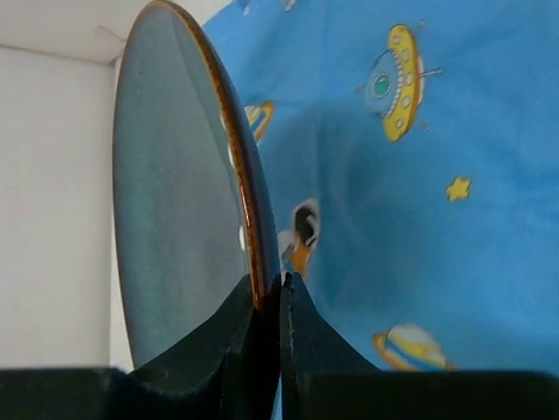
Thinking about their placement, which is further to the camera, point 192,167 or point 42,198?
point 42,198

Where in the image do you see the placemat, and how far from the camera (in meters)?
[478,172], 0.194 meters

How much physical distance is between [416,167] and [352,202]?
0.046 m

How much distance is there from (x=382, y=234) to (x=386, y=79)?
78 mm

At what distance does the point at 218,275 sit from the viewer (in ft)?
0.645

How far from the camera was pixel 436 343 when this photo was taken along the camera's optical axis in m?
0.208

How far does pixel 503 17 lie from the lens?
0.611ft

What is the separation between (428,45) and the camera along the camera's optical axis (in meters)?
0.217

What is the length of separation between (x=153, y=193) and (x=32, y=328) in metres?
0.565

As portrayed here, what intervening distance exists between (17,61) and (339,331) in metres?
0.631

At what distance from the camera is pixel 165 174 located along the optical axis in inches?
8.71

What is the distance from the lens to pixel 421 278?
0.710 feet

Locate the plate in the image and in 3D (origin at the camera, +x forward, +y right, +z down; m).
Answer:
(174, 197), at (0.218, -0.048, -0.006)

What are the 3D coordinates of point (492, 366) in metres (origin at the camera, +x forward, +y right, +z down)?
(0.185, 0.086, 0.063)

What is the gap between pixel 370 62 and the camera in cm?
24.9

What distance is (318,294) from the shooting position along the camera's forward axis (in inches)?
11.05

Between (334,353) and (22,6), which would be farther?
(22,6)

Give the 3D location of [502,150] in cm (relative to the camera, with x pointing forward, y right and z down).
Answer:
(18.5, 8.8, -2.3)

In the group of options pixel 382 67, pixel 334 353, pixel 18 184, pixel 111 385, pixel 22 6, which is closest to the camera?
pixel 111 385
